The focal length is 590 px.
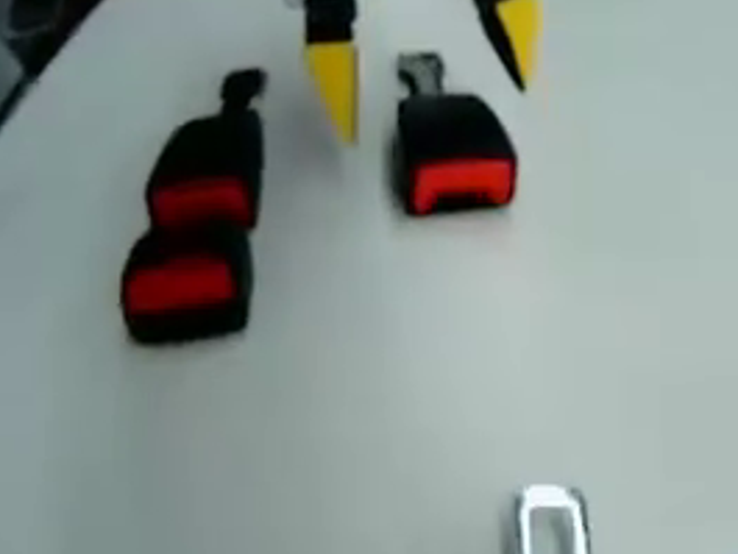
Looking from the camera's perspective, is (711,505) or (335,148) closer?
(711,505)

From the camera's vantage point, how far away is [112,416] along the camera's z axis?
0.203 metres

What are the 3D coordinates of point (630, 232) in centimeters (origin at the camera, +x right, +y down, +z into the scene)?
(11.7, -2.1, 24.7)

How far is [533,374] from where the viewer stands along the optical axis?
201mm

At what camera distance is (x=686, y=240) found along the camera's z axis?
0.242 m

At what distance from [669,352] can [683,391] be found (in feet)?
0.059

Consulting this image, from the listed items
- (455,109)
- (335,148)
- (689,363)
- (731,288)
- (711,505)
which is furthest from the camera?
(335,148)

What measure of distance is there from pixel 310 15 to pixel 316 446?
0.170 m

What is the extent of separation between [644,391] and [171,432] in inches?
6.75

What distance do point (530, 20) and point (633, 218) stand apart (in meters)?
0.104

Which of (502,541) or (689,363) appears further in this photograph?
(689,363)

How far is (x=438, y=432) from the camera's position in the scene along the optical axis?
0.622ft

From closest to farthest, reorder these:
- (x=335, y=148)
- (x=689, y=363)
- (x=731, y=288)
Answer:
(x=689, y=363)
(x=731, y=288)
(x=335, y=148)

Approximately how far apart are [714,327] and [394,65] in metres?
0.251

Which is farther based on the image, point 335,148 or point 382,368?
point 335,148

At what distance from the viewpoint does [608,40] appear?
1.275ft

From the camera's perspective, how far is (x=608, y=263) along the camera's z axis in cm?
23.5

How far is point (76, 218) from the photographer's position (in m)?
0.280

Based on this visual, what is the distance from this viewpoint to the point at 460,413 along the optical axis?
7.62 inches

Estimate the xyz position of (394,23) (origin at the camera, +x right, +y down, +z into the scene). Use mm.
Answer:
(9, -185, 407)

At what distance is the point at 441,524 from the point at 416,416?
39mm

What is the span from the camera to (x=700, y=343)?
0.203m

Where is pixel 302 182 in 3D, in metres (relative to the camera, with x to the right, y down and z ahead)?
(-0.033, -0.045, 0.281)
